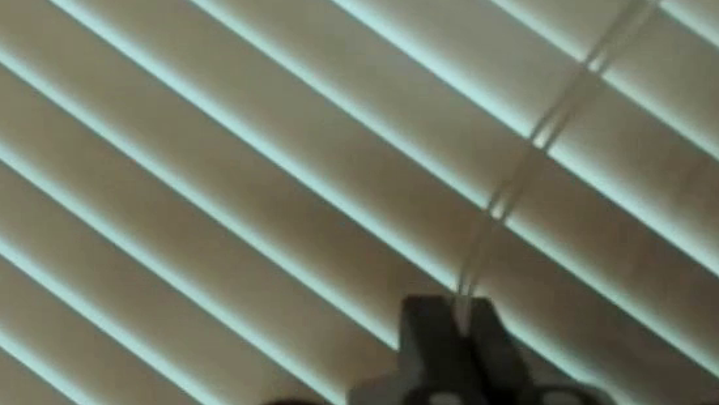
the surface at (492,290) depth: 22.5 cm.
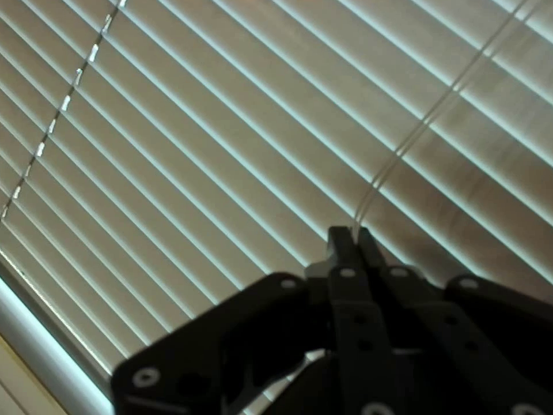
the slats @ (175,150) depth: 25.0 cm.
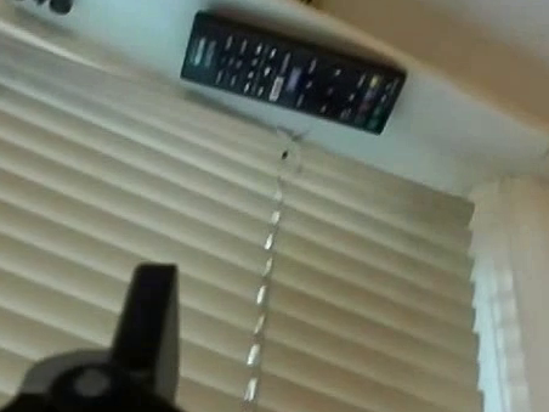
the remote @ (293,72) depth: 53.8 cm.
